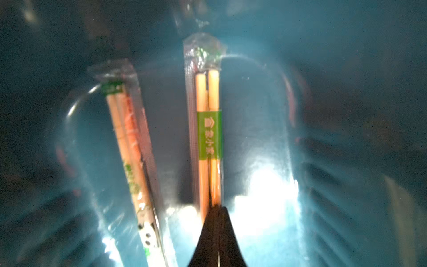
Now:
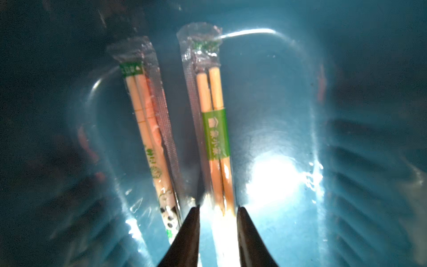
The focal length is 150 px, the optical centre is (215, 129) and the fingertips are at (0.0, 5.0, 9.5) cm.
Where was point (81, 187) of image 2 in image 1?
[55, 204]
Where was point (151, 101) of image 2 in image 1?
[130, 118]
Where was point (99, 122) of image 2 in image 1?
[78, 138]
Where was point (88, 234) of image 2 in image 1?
[61, 252]
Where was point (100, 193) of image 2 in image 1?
[76, 209]
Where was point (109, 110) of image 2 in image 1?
[88, 128]
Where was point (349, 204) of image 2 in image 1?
[324, 221]
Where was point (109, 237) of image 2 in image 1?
[83, 256]
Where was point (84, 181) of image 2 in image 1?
[60, 198]
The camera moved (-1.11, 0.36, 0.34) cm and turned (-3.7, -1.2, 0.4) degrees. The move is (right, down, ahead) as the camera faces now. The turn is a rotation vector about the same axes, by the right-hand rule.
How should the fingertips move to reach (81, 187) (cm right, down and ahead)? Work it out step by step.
In image 1: (55, 204)
Lens distortion: small
With the camera's turn undone = (55, 204) rotated by (3.7, 1.2, -0.4) degrees = (67, 192)
Parallax in x = 67 - 81 = -14 px
Pixels from centre = 67 - 215 = -148 px
Depth = (focal length × move right - pixels from centre × move ahead) / parallax = (150 × (-1.11) - (-148) × 0.34) / (-14) = (-166.5 - (-50.32)) / (-14) = -116.18 / (-14) = 8.3 cm
Right of the camera = (x - centre x) × depth / focal length = (81 - 215) × 8.3 / 150 = -7.4 cm
Down from the camera = (y - centre y) × depth / focal length = (187 - 129) × 8.3 / 150 = 3.2 cm
Offset = (right, down, depth) - fingertips = (-7.4, 3.2, 8.3) - (0.0, 5.0, 9.5) = (-7.4, -1.8, -1.2) cm
Between the fingers? no
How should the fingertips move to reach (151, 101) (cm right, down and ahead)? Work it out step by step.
In image 1: (130, 118)
Lens distortion: small
With the camera's turn undone = (130, 118) rotated by (3.7, 1.2, -0.4) degrees = (133, 109)
Parallax in x = 133 - 151 = -18 px
Pixels from centre = 133 - 215 = -82 px
Depth = (focal length × move right - pixels from centre × move ahead) / parallax = (150 × (-1.11) - (-82) × 0.34) / (-18) = (-166.5 - (-27.88)) / (-18) = -138.62 / (-18) = 7.7 cm
Right of the camera = (x - centre x) × depth / focal length = (151 - 215) × 7.7 / 150 = -3.3 cm
Down from the camera = (y - centre y) × depth / focal length = (101 - 129) × 7.7 / 150 = -1.4 cm
Offset = (right, down, depth) - fingertips = (-3.3, -1.4, 7.7) - (0.0, 5.0, 9.5) = (-3.3, -6.4, -1.8) cm
Between the fingers? no
